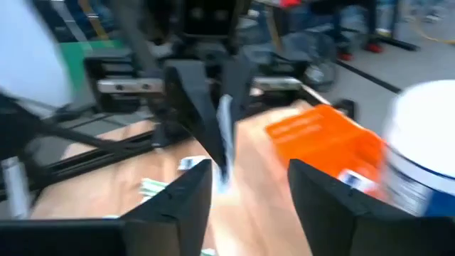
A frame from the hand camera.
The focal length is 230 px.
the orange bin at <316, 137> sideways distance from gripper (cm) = 17.8 to the right
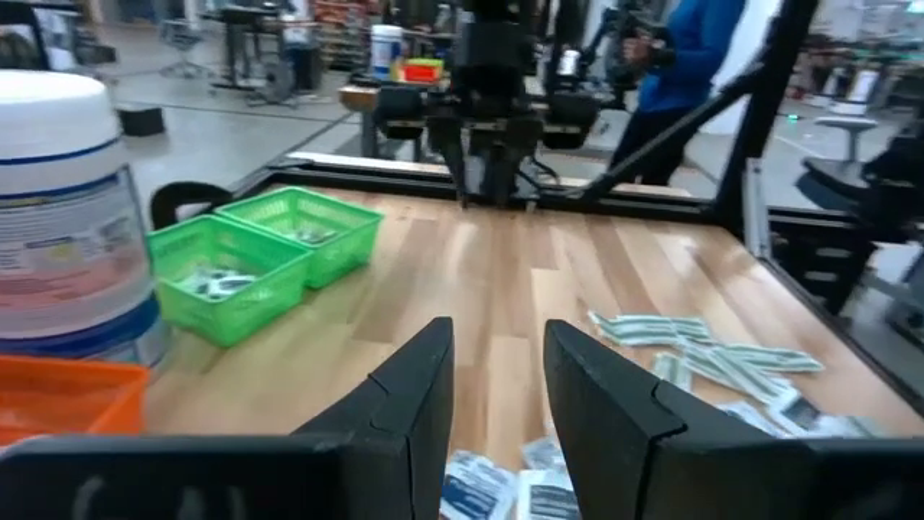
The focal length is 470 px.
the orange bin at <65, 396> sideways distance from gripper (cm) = 26.8 to the left
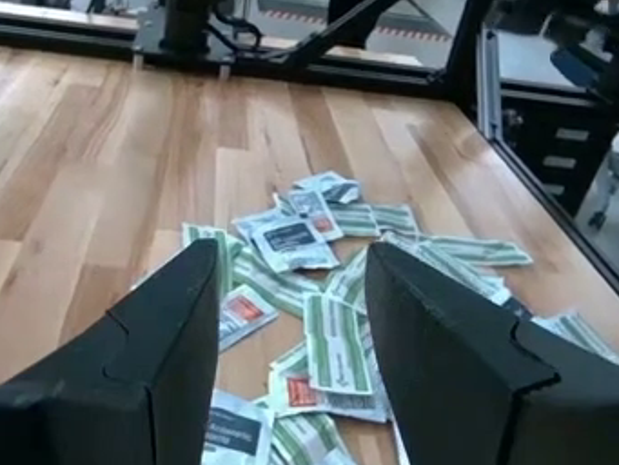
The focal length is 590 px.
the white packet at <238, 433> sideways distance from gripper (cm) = 1.6 to the left
